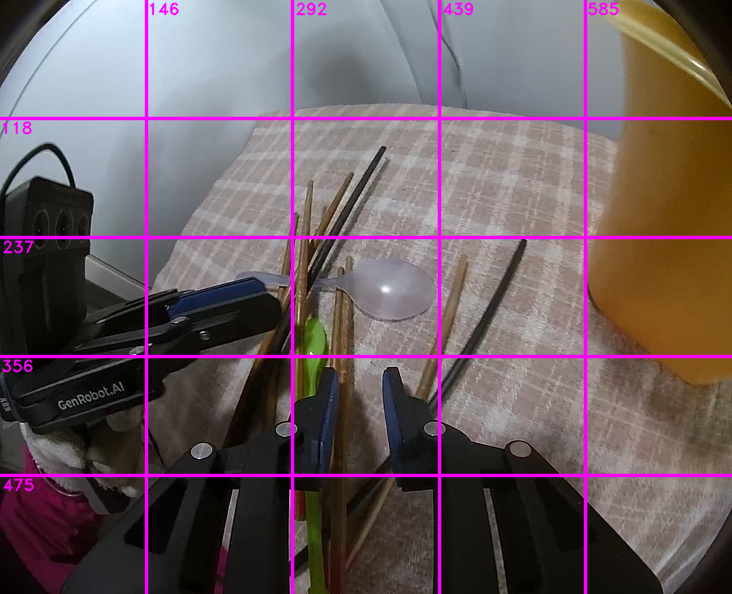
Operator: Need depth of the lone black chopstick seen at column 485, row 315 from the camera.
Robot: 13.1 cm from the camera.
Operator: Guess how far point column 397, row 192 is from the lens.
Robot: Maybe 18.6 cm.
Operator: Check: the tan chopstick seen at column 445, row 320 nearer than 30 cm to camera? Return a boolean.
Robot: true
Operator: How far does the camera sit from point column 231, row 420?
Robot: I'd estimate 15.8 cm.
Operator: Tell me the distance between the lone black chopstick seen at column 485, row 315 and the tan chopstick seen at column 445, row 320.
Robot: It's about 2.0 cm.
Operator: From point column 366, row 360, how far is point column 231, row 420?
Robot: Somewhere around 9.8 cm.
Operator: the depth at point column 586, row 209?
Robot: Point column 586, row 209 sits about 12.7 cm away.
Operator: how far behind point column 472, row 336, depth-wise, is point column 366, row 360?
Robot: Point column 366, row 360 is farther by 2.1 cm.
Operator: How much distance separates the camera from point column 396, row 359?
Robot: 14.4 cm from the camera.
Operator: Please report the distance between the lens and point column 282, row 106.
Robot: Around 33.1 cm.
